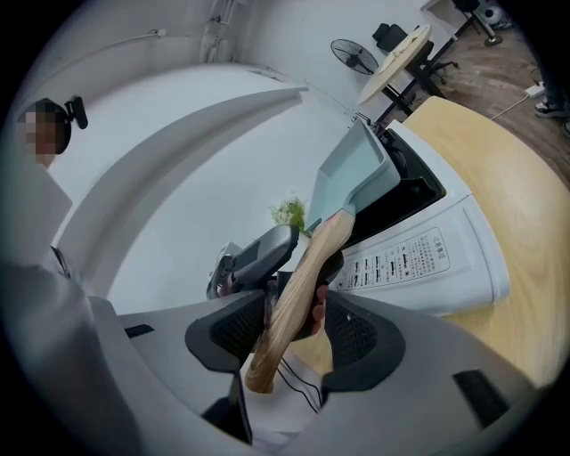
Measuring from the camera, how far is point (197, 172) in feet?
1.569

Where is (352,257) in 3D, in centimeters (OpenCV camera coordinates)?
(8.2, 4.1, 16.7)

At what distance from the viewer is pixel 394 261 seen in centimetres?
11.0

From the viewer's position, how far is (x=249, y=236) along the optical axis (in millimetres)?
465

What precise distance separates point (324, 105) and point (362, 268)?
257.6 cm

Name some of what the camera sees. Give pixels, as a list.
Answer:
- handle (298, 286)

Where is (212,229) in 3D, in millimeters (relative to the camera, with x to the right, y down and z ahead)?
(-264, 10, 420)

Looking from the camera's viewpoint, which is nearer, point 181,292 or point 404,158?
point 404,158

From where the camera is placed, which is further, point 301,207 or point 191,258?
point 301,207

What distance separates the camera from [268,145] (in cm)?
72.9

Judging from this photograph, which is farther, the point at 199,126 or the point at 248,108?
the point at 248,108

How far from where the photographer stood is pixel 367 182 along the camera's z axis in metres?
0.122

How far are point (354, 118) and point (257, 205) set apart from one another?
8.713ft

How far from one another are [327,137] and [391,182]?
132.1 centimetres

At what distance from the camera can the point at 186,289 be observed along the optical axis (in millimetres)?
315

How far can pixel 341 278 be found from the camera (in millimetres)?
165

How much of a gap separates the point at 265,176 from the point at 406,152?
0.561 meters

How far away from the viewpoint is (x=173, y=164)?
44.2 cm
